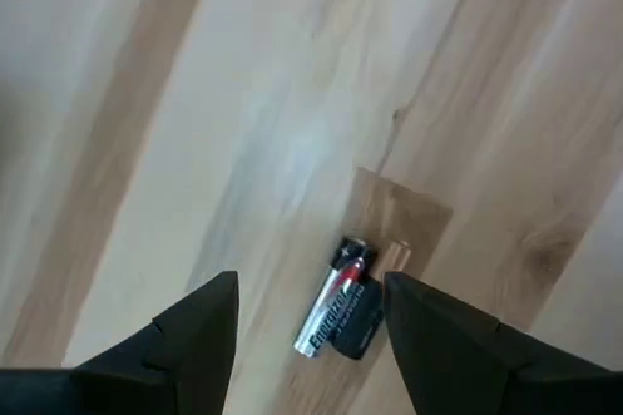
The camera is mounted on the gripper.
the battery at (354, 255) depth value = 6.0 in
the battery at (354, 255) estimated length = 2.0 in
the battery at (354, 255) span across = 0.5 in
